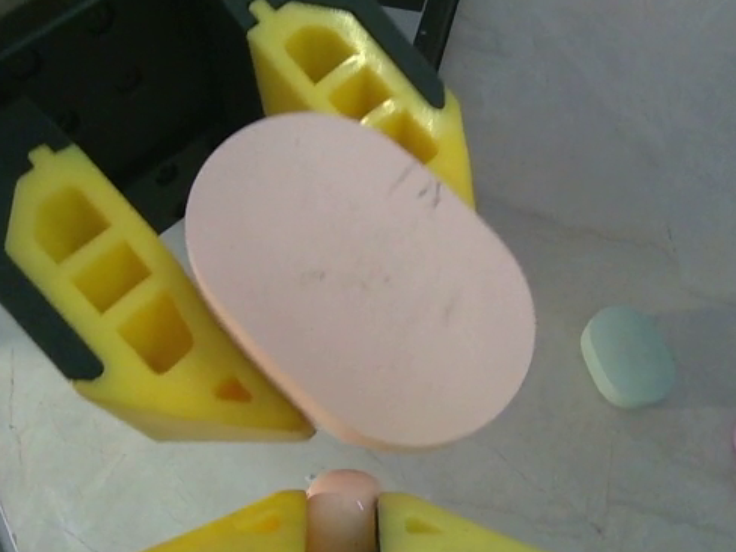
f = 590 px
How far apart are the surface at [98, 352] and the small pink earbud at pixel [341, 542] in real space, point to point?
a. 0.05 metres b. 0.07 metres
a.
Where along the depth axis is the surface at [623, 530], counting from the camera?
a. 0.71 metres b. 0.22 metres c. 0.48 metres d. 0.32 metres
d.
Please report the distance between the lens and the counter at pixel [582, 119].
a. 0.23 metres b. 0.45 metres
b.
